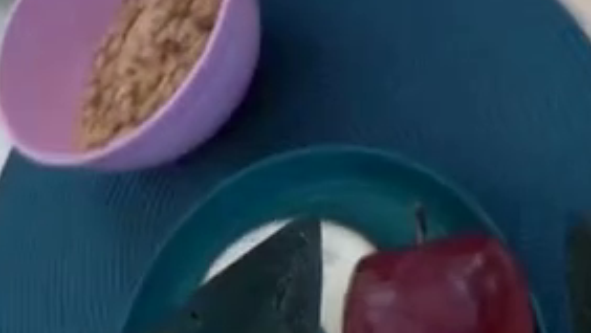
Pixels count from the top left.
Query: Find the distance between the spot at pixel (237, 40) and the camera. No need to be exact.
Result: Somewhere near 33 cm.
Query: Depth reading at the spot at pixel (212, 143)? No need to be exact.
Result: That's 39 cm.
Query: Range to the spot at pixel (510, 151)? No need to be exact.
Result: The camera is 30 cm from the spot at pixel (510, 151).
Query: distance from camera to the spot at pixel (269, 116)? No need to be exact.
Result: I'd say 37 cm.
